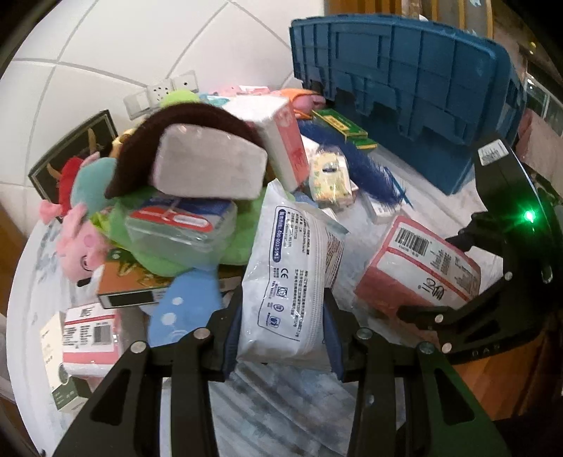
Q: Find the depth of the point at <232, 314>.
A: 3.6 in
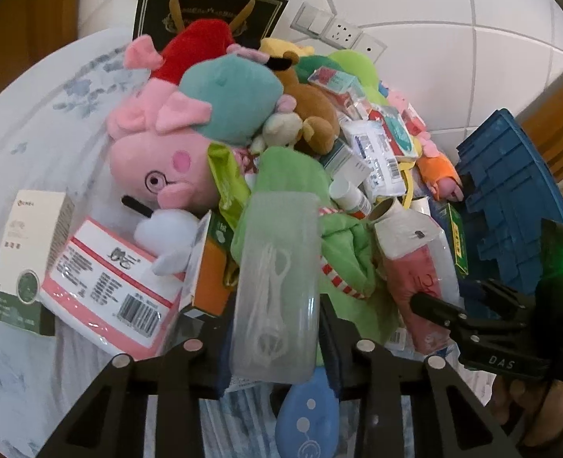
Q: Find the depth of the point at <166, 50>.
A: 8.4 in
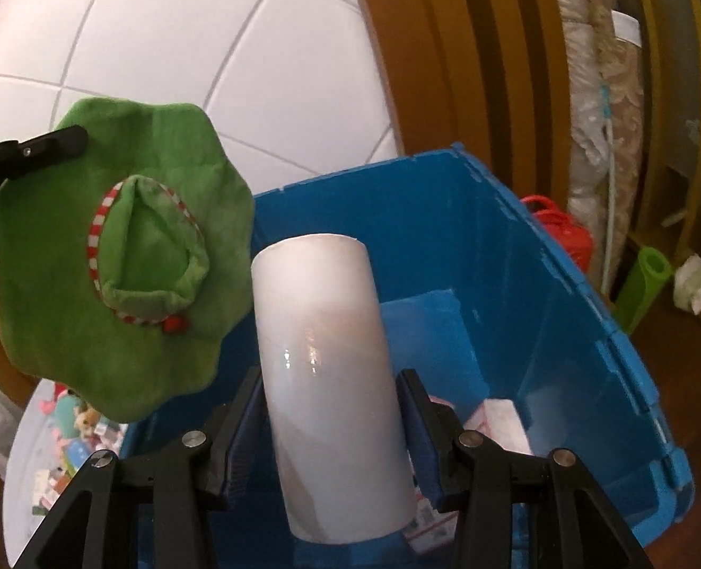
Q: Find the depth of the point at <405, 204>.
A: 22.6 in
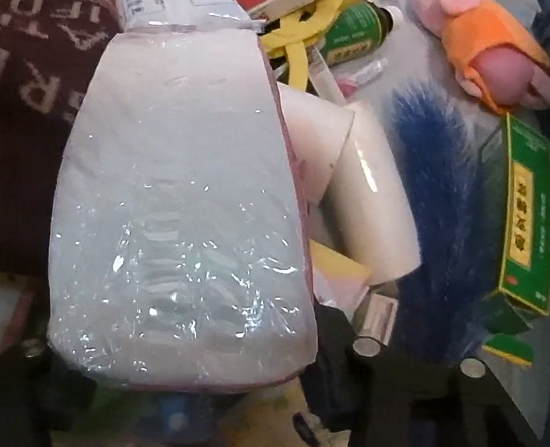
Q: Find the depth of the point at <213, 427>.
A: 6.6 in
